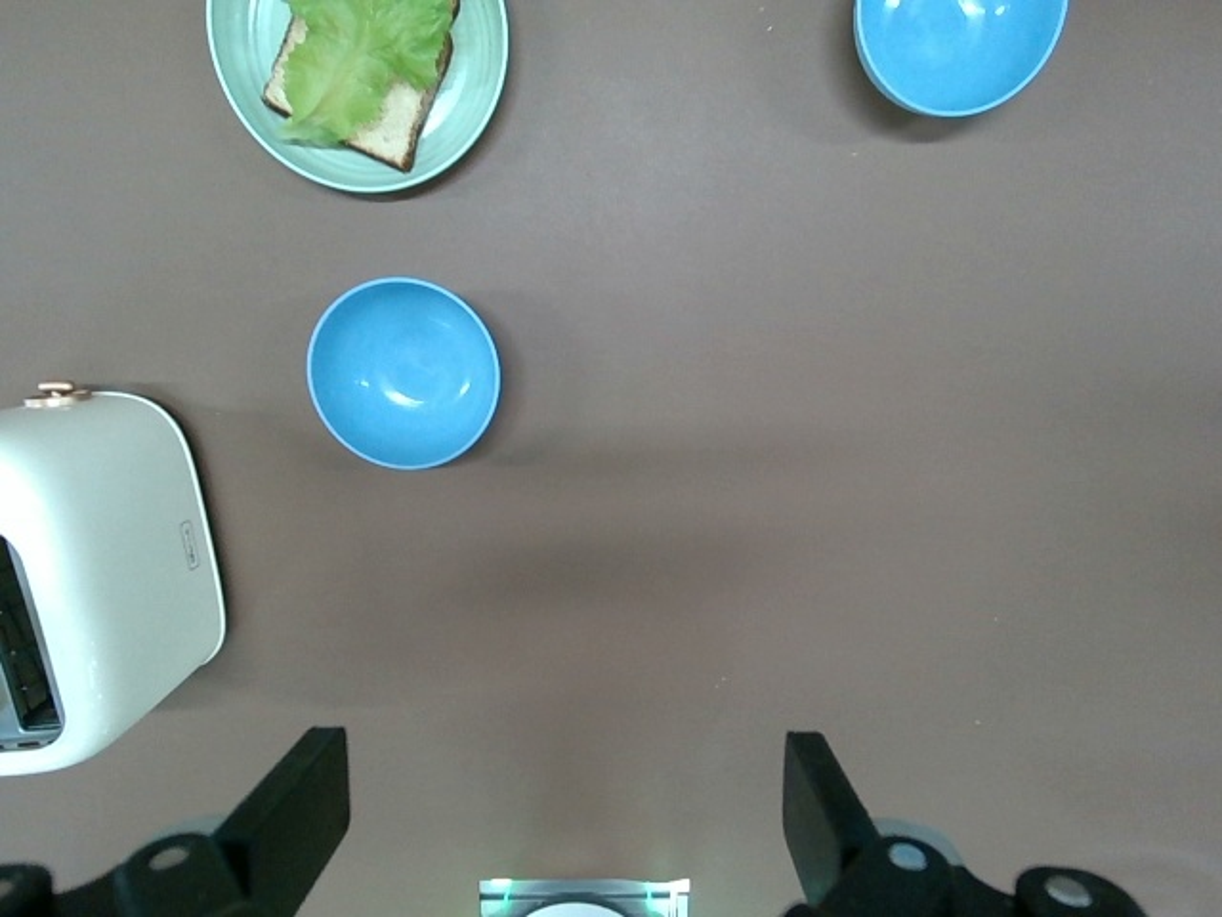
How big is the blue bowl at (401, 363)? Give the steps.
True size ≈ 13.5 cm
Edge pixels: (403, 277), (403, 469)
Size in the image = 469 - 277 = 192 px
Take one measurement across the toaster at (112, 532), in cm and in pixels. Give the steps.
True size ≈ 24.6 cm
Edge pixels: (112, 392), (112, 742)
Size in the image = 742 - 392 = 350 px
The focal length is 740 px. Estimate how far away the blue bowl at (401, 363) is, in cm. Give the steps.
Depth = focal length * true size / size in the image = 740 * 13.5 / 192 = 52.0 cm
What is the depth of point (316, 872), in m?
0.133
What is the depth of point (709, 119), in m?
0.525
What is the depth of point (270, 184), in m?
0.534
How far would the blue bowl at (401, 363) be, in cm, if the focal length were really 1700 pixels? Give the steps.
Depth = focal length * true size / size in the image = 1700 * 13.5 / 192 = 119.5 cm
